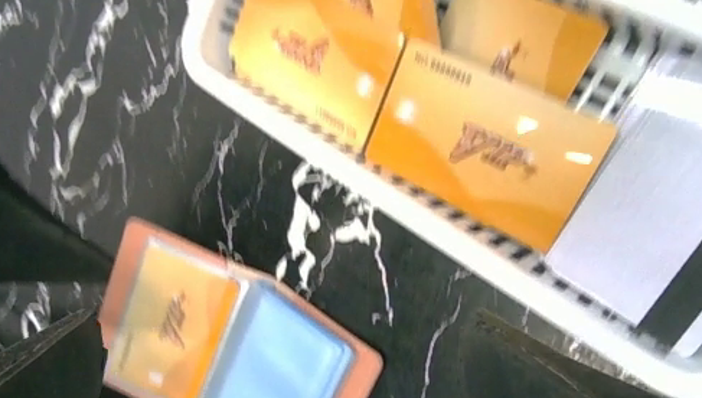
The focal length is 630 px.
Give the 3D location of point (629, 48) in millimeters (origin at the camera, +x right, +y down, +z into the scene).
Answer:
(102, -55, 247)

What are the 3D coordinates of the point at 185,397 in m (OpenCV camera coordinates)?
(-0.093, 0.111, 0.336)

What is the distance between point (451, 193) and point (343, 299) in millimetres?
85

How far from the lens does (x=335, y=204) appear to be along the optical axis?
314mm

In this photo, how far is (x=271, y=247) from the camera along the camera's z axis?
13.14 inches

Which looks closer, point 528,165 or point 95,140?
point 528,165

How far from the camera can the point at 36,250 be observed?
0.324 m

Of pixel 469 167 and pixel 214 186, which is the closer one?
pixel 469 167

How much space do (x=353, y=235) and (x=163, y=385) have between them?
5.51 inches

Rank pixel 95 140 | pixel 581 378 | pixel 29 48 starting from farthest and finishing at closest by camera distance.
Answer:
1. pixel 29 48
2. pixel 95 140
3. pixel 581 378

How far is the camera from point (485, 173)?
0.834ft

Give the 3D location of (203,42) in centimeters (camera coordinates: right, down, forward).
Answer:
(-7.3, -7.7, 30.8)

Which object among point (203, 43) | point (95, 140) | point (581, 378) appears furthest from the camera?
point (95, 140)

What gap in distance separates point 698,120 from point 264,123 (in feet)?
0.547

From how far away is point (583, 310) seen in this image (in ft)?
0.735

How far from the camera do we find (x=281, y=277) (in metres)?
0.330

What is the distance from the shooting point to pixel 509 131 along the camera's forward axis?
0.248 m

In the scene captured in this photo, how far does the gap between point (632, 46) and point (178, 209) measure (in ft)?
0.813

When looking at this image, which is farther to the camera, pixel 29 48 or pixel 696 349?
pixel 29 48

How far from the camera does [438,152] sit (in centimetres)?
26.1

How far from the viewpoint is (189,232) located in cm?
36.3

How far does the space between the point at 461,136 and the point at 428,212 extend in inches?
1.36

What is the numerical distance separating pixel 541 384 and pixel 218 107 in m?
0.284
